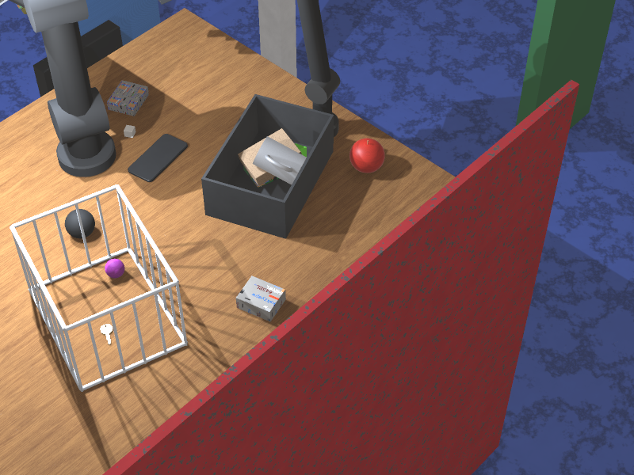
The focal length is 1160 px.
what depth is the point at (311, 18) at
Report lengths in meters. Format: JSON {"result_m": 2.58}
How far back from the lens is the point at (42, 88) (meters)? Format: JSON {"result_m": 3.97}
Camera-to-point at (342, 96) range (meters)? Format: JSON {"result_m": 4.33}
Can you measure the mug seen at (279, 160) to the point at (42, 88) (meters)? Format: JSON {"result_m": 1.65}
How much distance separates the camera from the phone seen at (157, 157) (meters)? Format: JSON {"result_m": 2.78}
Depth to the ball seen at (74, 223), please. Report lengths in meters. Format: JSON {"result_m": 2.57}
Please report the distance between the lens and the mug seen at (279, 160). Report lengths in meters. Format: JSON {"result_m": 2.60}
